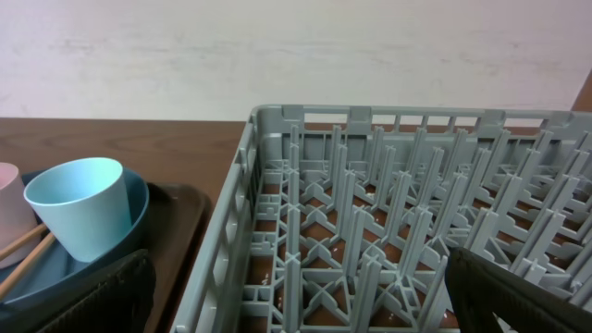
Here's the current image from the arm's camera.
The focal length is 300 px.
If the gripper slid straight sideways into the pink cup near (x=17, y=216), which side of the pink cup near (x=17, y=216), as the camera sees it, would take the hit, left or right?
right
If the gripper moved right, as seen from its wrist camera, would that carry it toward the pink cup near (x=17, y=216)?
no
